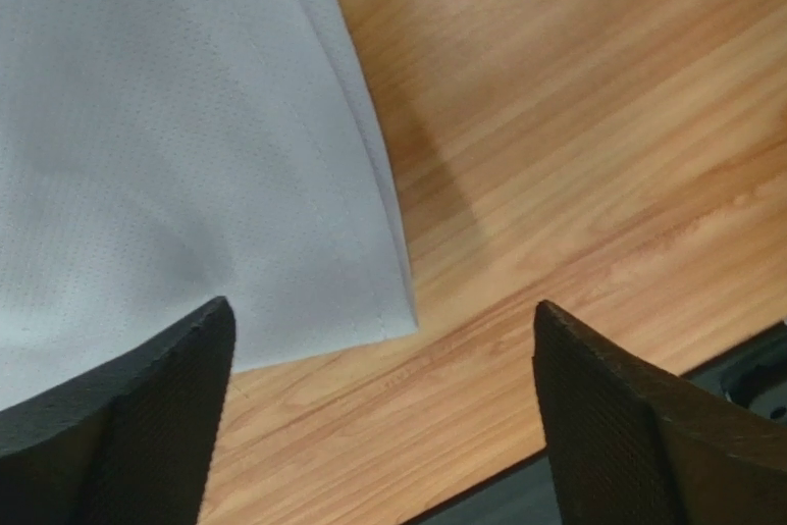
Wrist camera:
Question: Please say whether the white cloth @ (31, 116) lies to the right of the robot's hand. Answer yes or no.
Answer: No.

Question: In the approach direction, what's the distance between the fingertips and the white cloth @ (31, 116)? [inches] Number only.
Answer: 0.7

